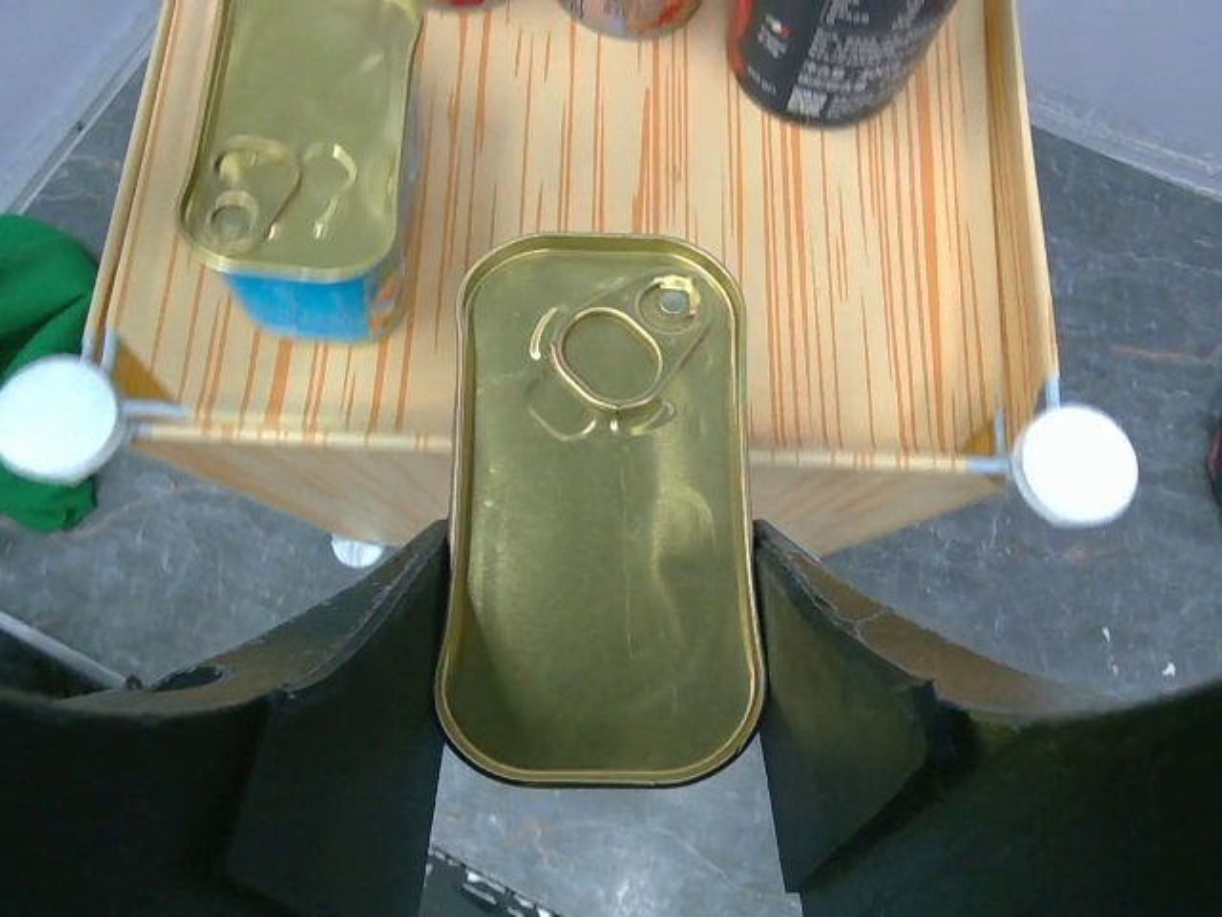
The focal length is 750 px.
<question>For the white knob seen at x=1075, y=459, is its width over 1.7 cm? Answer yes or no.</question>
<answer>yes</answer>
<question>I need the width of the gold-lidded rectangular tin seen at x=604, y=658. Measure in centimetres.</question>
<answer>5.1</answer>
<question>how long is the gold-lidded rectangular tin seen at x=604, y=658 actually, not in the image
Measure in centimetres.</question>
<answer>9.8</answer>
<question>Work out which of the gold-lidded rectangular tin seen at x=604, y=658 and the white knob seen at x=1075, y=459 is closer to the camera.</question>
<answer>gold-lidded rectangular tin</answer>
